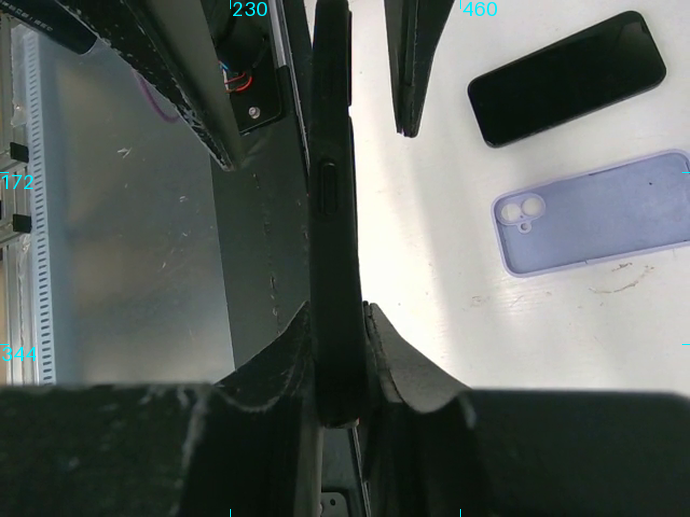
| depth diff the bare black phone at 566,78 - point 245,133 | -139 mm |
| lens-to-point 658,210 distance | 327 mm |
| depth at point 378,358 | 92 mm |
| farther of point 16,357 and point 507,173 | point 16,357 |
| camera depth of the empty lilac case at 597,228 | 341 mm |
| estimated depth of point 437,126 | 405 mm |
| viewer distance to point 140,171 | 568 mm |
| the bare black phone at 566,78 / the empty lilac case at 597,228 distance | 133 mm |
